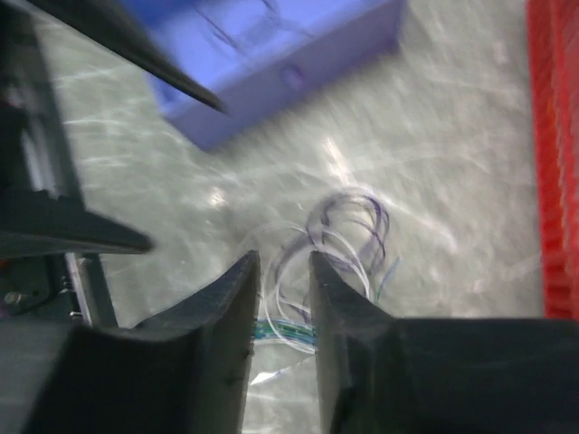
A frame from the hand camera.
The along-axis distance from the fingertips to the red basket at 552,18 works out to 20.1 centimeters.
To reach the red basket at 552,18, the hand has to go right.
